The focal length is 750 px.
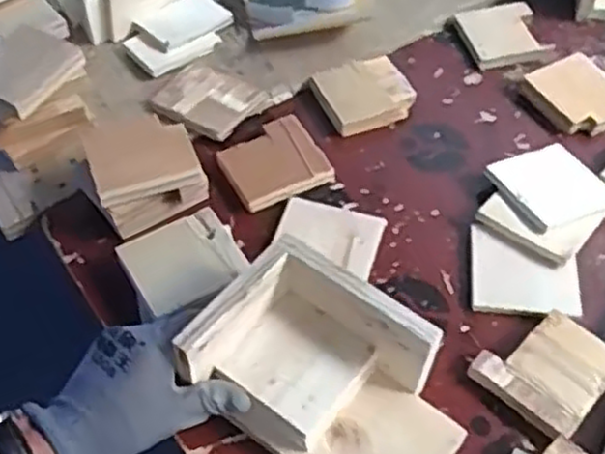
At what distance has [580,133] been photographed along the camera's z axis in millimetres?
765

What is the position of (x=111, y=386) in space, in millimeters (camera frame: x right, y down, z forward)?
(-132, 111, 513)

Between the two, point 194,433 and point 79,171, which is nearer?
point 194,433

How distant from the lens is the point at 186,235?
0.65 m

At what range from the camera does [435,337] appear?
529 millimetres

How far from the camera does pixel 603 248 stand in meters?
0.67

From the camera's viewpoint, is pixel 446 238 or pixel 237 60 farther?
pixel 237 60

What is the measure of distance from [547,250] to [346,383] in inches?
9.03

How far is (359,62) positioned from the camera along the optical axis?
80.0cm

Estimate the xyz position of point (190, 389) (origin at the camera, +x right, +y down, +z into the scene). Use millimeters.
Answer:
(-81, 118, 536)

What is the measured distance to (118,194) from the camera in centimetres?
63.8

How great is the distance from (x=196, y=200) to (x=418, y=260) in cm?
20.8

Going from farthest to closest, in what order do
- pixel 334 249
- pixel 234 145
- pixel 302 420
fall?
pixel 234 145
pixel 334 249
pixel 302 420

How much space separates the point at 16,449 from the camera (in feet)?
1.56

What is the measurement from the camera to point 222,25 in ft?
2.72

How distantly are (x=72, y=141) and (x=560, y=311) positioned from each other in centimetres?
47.0

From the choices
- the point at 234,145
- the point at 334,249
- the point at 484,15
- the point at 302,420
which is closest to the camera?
the point at 302,420

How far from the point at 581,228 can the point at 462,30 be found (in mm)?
293

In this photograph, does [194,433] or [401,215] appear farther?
[401,215]

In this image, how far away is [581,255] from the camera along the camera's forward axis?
65.8 cm

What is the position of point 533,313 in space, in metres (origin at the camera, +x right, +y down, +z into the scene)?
(0.195, 0.074, 0.628)

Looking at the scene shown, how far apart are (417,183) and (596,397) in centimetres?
25.8

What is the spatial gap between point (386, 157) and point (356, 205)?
0.227ft
